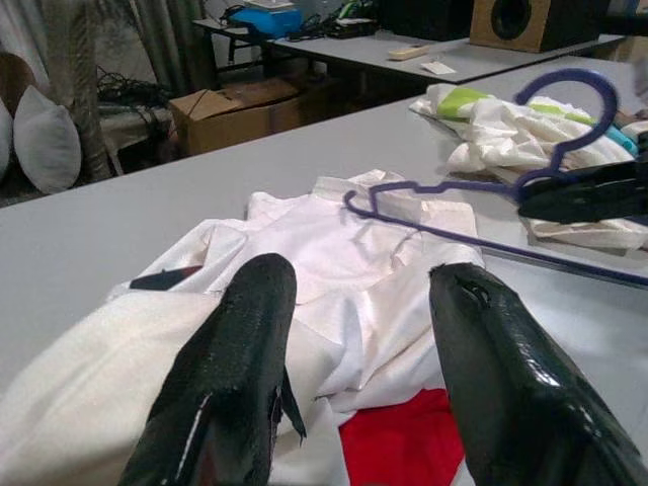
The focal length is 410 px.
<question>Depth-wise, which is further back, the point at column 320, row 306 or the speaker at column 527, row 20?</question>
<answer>The speaker at column 527, row 20.</answer>
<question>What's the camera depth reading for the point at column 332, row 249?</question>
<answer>About 38.4 centimeters from the camera.</answer>
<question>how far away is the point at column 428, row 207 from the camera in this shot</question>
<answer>It's roughly 44.8 centimeters from the lens.</answer>
